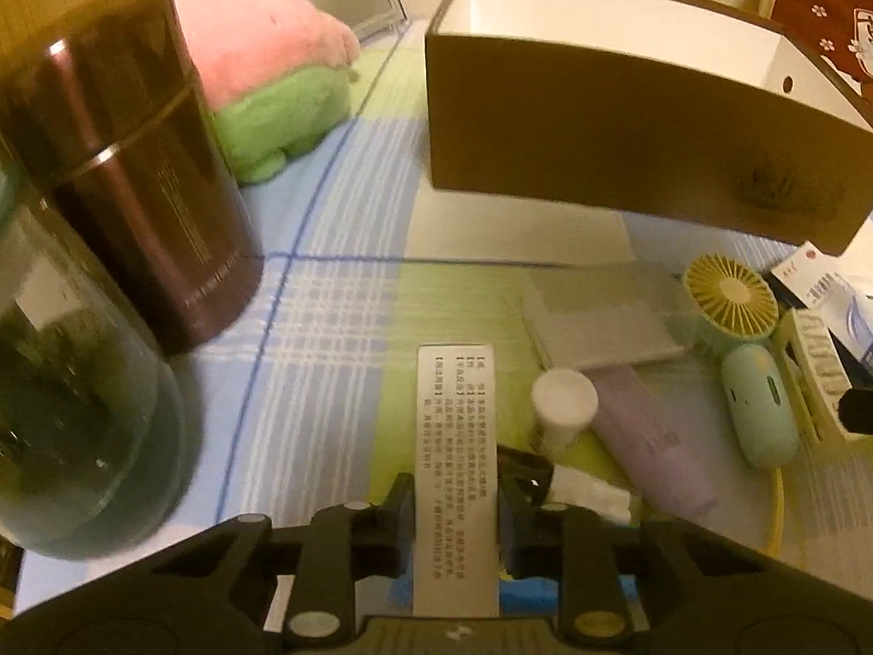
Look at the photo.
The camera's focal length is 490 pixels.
How far is the small white bottle @ (563,396) to the purple tube @ (632,425), in inches? Answer: 2
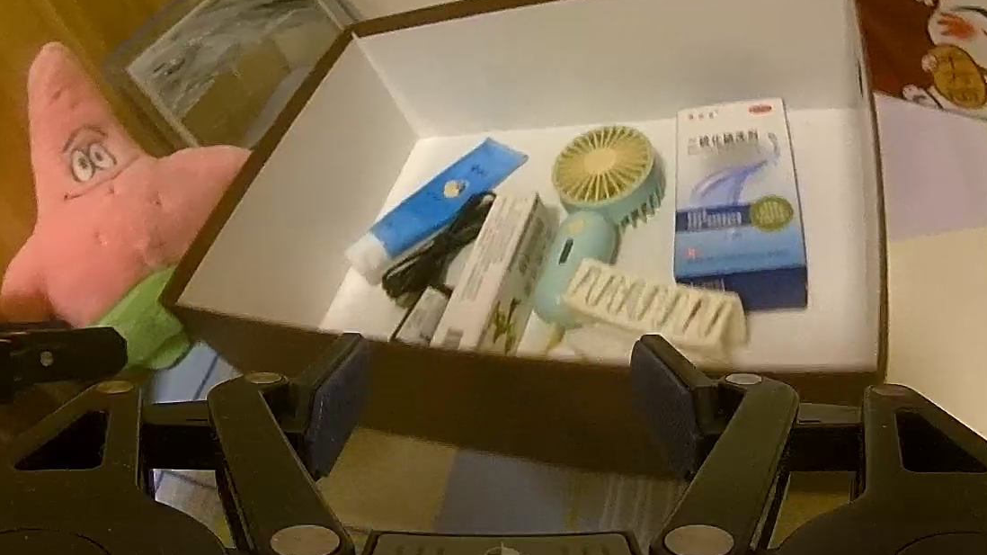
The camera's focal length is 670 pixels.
How far is the blue tube @ (435,203) to the small fan @ (609,171), in inches? Answer: 5
